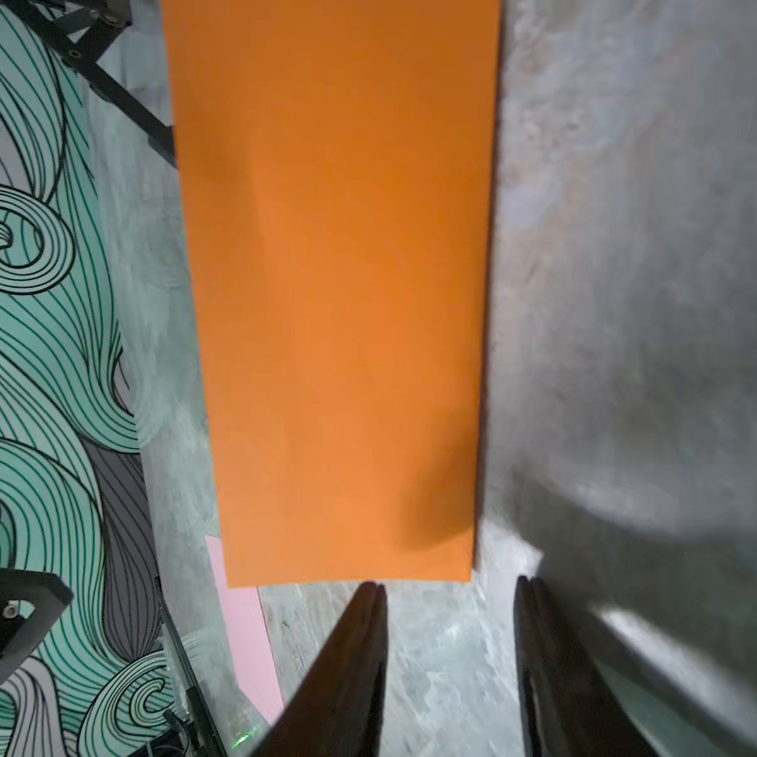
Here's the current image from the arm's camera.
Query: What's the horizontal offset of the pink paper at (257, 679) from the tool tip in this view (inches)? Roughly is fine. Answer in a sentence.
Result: Measured sideways from the fingers, the position of the pink paper at (257, 679) is 5 in to the left.
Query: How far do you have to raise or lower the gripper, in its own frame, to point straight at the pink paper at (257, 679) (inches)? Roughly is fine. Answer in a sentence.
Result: The up/down move of the end effector in its own frame that lines it up with the pink paper at (257, 679) is 8 in down.
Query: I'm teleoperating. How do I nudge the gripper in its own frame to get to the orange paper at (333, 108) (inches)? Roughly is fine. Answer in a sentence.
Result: In the end effector's own frame, reaching the orange paper at (333, 108) takes a move of 1 in to the left, 4 in up and 2 in forward.
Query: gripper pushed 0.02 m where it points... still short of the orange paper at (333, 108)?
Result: Yes.
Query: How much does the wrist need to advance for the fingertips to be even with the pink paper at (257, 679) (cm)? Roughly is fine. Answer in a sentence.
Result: The forward offset of the pink paper at (257, 679) from the gripper's fingertips along the gripper's axis is 11 cm.
